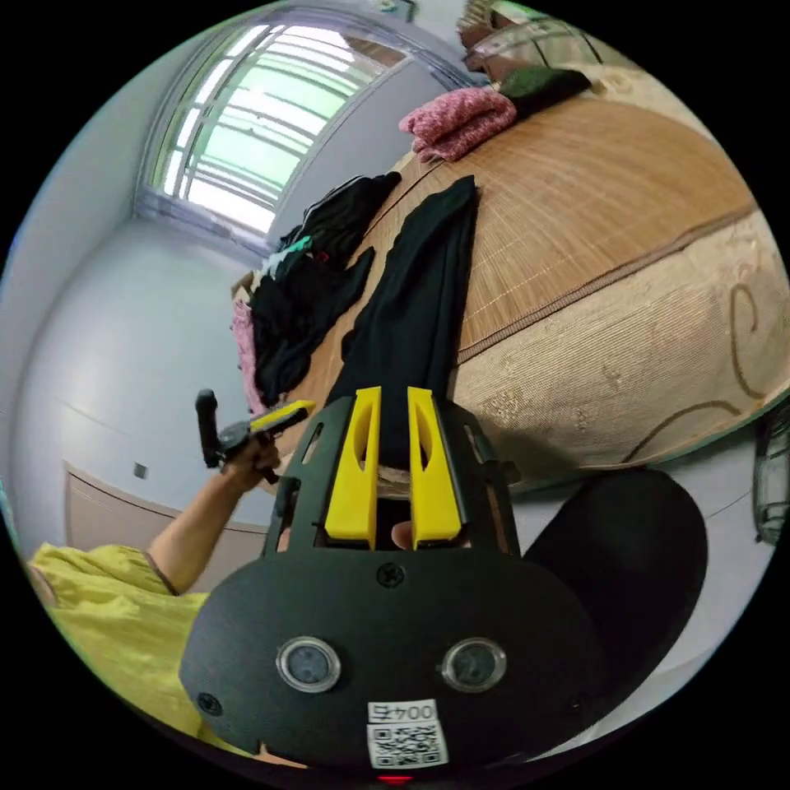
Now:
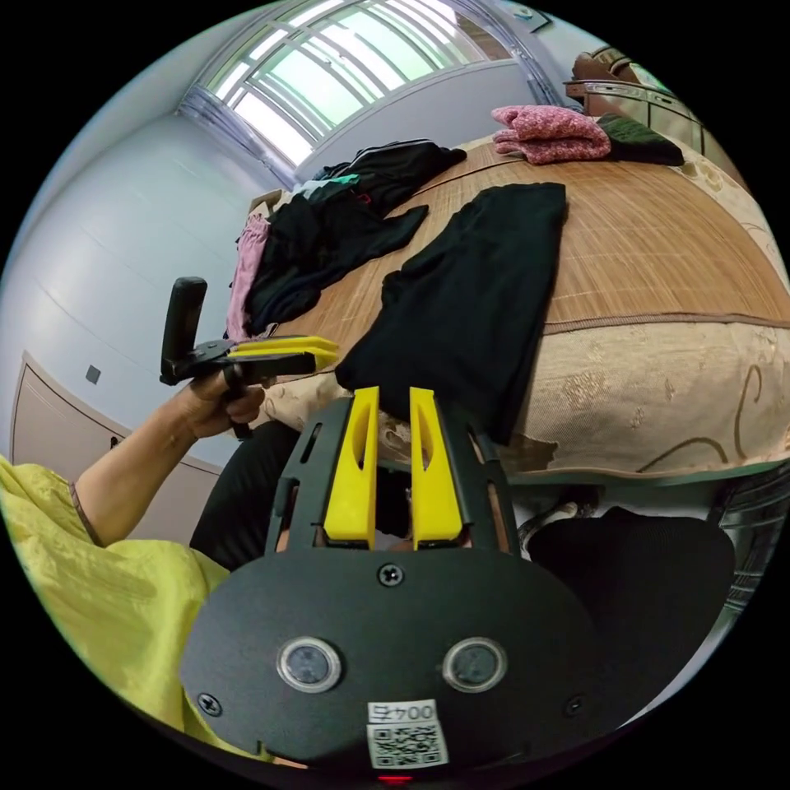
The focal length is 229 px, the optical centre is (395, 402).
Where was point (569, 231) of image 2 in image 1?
[482, 229]
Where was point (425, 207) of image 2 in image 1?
[370, 249]
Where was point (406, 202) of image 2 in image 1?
[359, 247]
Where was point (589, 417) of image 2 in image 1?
[524, 433]
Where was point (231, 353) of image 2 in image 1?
moved
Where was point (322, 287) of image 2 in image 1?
[310, 353]
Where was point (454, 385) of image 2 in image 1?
[394, 435]
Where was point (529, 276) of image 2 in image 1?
[439, 306]
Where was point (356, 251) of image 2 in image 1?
[327, 312]
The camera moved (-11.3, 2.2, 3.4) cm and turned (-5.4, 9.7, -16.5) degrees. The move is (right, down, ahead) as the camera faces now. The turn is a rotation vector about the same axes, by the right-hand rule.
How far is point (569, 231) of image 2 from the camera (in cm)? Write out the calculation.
Same point in image 1: (482, 229)
Lens distortion: too large to triangulate
Estimated depth ~ 22.7 cm
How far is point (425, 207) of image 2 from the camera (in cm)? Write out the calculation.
Same point in image 1: (370, 249)
Lens distortion: too large to triangulate
Estimated depth ~ 50.2 cm
